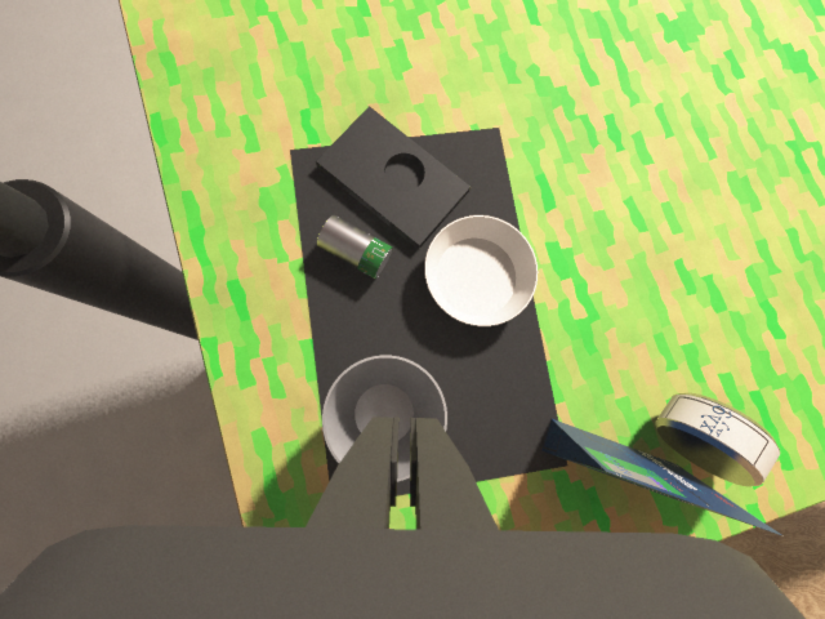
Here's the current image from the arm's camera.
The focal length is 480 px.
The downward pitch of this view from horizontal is 79°.
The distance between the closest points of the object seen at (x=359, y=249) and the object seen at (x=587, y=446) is 0.205 metres.
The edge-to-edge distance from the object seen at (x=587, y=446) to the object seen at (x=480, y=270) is 0.100 metres.
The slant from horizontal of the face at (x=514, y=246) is 62°.
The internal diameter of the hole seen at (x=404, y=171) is 0.039 metres.
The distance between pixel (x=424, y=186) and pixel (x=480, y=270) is 0.096 metres.
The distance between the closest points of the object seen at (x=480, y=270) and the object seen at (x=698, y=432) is 0.146 metres.
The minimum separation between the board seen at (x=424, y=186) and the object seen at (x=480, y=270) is 0.014 metres.
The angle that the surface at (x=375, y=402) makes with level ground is 0°.
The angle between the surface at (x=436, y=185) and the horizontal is 0°.
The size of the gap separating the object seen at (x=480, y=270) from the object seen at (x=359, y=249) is 0.033 metres.
